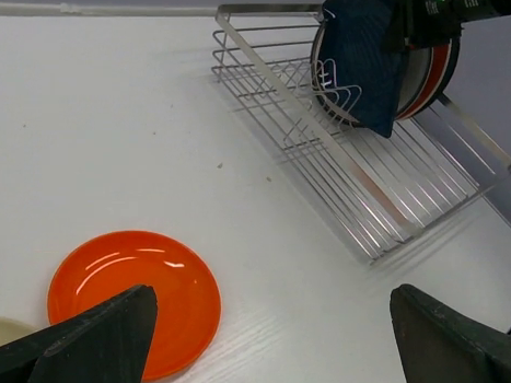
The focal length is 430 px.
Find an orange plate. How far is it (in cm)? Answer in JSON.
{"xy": [115, 262], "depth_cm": 40.7}
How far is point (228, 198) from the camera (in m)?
0.520
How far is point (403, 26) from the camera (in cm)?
50.7
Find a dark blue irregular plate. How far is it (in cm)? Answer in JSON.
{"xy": [353, 59], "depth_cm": 59.8}
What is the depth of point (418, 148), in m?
0.773
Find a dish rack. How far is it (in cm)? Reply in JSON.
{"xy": [426, 170], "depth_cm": 74.3}
